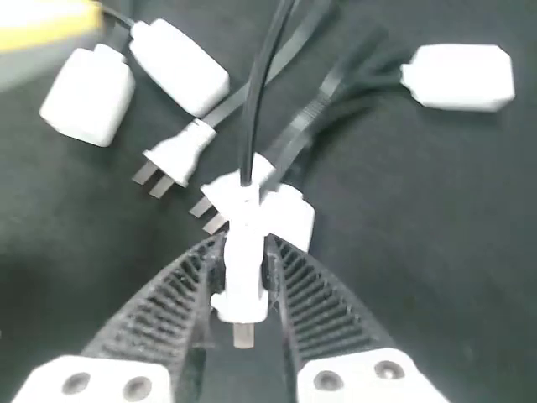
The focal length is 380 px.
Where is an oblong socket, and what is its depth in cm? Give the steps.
Pixel: (461, 75)
Edge pixels: (457, 44), (457, 110)
Apparent size = 110 - 44 = 66 px
Actual size ≈ 3.8 cm
Distance from the camera = focal length × actual size / apparent size = 380 × 3.8 / 66 = 21.9 cm
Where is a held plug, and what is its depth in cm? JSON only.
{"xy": [242, 280], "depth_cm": 11.9}
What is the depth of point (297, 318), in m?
0.09
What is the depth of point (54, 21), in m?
0.13
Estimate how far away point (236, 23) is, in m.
0.25
